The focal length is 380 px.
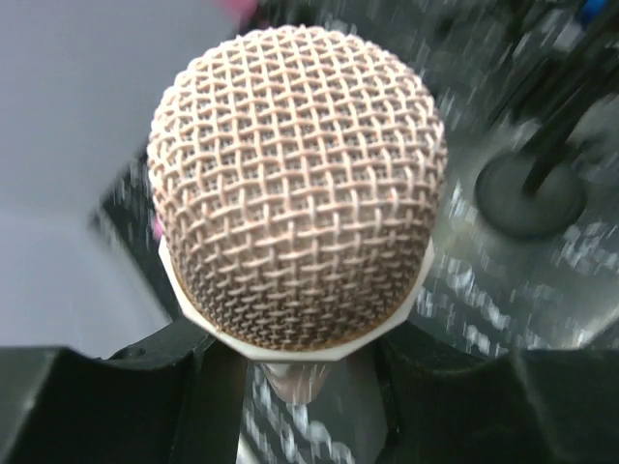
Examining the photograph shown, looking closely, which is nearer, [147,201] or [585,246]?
[585,246]

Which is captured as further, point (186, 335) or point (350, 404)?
point (186, 335)

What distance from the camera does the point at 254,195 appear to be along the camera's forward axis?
0.07 metres

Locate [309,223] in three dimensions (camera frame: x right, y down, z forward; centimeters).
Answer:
(0.1, -0.2, 6.9)

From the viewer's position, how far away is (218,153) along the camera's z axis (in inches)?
2.86

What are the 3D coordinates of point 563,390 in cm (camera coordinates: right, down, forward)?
(2.2, 1.3, 3.2)

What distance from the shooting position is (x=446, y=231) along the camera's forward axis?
18.91 inches

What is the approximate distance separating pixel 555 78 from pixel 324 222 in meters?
0.50

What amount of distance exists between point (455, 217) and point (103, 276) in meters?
0.60

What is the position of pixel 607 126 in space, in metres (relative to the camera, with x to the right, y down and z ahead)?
(0.347, -0.124, 0.425)

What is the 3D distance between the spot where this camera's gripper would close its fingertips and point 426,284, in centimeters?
37.0

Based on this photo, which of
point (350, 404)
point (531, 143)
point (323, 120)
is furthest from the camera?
point (531, 143)

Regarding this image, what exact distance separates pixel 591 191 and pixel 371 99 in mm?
467

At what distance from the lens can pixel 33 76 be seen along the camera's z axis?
53.5cm

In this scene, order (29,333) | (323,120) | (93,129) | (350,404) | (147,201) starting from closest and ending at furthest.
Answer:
(350,404)
(323,120)
(29,333)
(93,129)
(147,201)

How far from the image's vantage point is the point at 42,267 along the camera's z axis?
1.953ft

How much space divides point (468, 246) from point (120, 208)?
633 millimetres

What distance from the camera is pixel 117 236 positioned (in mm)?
736

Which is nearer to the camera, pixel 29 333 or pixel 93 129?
pixel 29 333

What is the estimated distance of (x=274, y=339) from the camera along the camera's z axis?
0.259ft

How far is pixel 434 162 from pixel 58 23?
0.63m

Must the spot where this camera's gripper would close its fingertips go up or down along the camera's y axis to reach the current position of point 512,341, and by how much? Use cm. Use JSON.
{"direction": "down", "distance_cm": 10.4}

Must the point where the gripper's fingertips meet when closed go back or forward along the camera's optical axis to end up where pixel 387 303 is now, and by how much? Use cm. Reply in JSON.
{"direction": "back", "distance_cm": 6.8}

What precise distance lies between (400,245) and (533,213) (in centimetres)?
44.7

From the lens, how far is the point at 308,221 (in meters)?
0.07

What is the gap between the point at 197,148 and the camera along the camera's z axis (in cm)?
7.4

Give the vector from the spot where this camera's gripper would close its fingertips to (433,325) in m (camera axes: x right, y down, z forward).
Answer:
(0.165, 0.094, 0.319)
